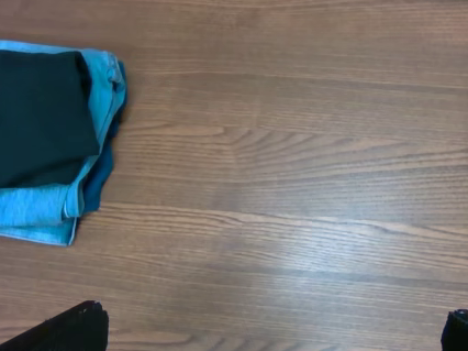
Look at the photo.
If I jog the gripper right, will it be heading away from the dark garment @ column 11, row 138?
yes
Is the gripper located right or left of the cloth @ column 31, row 215 in the camera view?
right
Down or up in the picture: which way must the cloth @ column 31, row 215 go to end up at the dark garment @ column 11, row 138?
up
